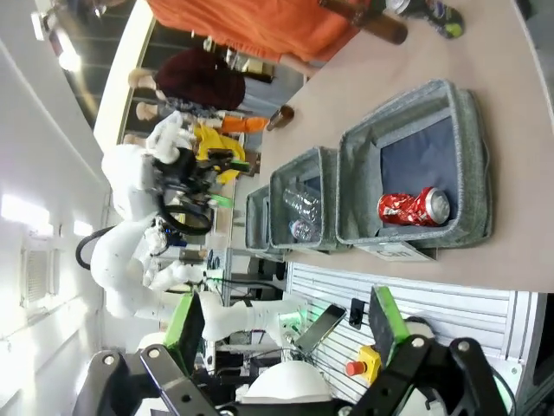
Of the spot at pixel (13,146) and the spot at pixel (474,204), the one sitting further away is the spot at pixel (13,146).
Of the spot at pixel (88,132) and the spot at pixel (442,30), the one sitting further away is the spot at pixel (88,132).
Of the spot at pixel (259,390) and the spot at pixel (177,329), the one sitting further away is the spot at pixel (259,390).
The estimated distance from the spot at pixel (442,30) to the spot at pixel (474,204) is 296 millimeters.
